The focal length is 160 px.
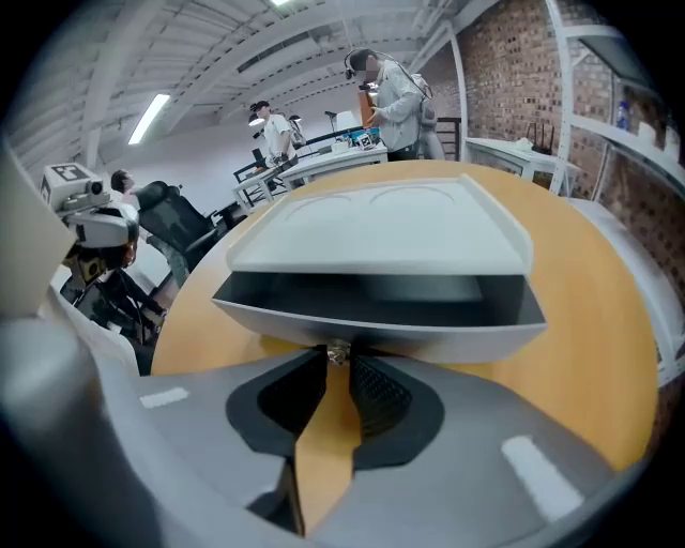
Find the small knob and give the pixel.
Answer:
(336, 350)

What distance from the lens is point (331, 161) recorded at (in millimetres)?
1005

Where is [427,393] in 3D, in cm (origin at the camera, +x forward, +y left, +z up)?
(5.7, -3.8, -5.4)

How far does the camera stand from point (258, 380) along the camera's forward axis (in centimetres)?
6.0

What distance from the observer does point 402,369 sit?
0.07 meters

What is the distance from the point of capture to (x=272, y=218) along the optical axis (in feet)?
0.66

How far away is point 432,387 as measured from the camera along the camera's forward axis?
58mm

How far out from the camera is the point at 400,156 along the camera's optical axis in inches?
41.55

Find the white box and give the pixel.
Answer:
(384, 231)

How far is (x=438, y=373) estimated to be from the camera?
0.07 m

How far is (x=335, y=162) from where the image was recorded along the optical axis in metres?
1.01
